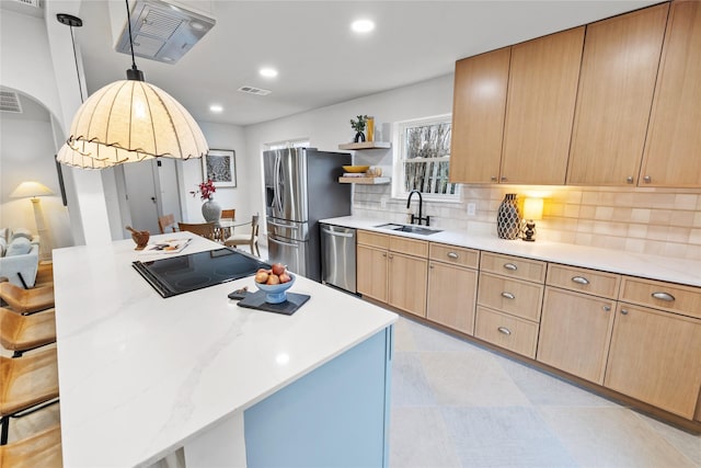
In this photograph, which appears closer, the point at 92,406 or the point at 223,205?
the point at 92,406

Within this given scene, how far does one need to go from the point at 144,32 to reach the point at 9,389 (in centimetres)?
189

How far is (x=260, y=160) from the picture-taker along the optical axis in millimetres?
6047

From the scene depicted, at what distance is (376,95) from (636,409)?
3677 mm

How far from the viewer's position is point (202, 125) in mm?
5711

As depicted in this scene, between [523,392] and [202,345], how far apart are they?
2126mm

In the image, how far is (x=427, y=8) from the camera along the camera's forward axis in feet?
6.16

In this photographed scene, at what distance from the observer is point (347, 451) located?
3.90ft

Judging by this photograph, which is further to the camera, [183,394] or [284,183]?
[284,183]

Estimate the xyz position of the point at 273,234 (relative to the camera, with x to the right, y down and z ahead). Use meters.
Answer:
(-1.08, 0.00, 4.26)

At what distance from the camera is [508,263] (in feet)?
7.64

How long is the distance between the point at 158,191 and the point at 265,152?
10.4 feet

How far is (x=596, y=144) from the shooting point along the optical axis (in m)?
2.09

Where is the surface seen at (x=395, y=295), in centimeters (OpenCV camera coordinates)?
(47, 64, 317)

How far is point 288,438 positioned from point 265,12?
230 centimetres

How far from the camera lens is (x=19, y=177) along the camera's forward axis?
4.70m

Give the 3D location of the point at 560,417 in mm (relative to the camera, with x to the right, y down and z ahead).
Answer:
(1309, 1141, 1897)

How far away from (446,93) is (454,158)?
0.77 meters

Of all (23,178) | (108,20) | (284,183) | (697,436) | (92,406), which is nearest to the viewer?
(92,406)

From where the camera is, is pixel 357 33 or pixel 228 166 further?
pixel 228 166

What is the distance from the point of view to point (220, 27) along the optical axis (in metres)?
2.12

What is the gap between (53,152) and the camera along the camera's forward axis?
499 cm

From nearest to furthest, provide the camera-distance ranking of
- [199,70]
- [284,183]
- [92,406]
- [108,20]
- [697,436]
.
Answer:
[92,406] < [697,436] < [108,20] < [199,70] < [284,183]
